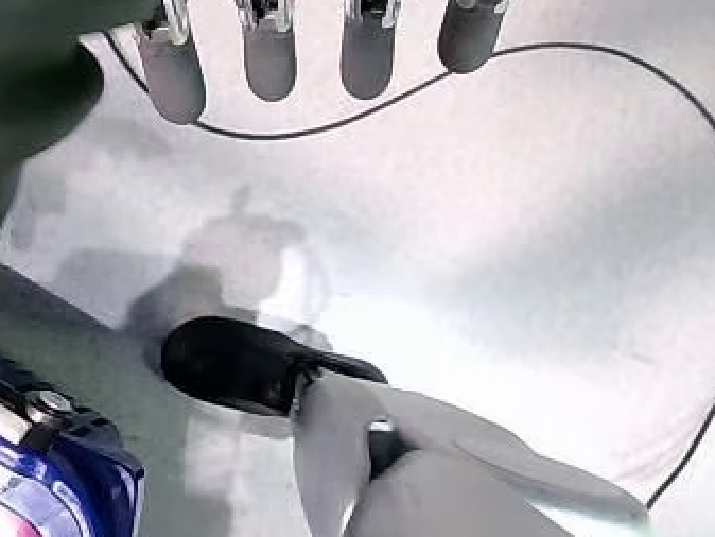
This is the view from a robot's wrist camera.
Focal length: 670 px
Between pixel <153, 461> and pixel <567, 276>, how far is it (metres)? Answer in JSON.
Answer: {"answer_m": 0.394}
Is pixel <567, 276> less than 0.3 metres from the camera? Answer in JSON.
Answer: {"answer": false}
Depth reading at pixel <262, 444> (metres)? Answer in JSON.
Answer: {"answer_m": 0.570}
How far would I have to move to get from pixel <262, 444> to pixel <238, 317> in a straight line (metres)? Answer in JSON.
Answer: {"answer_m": 0.109}
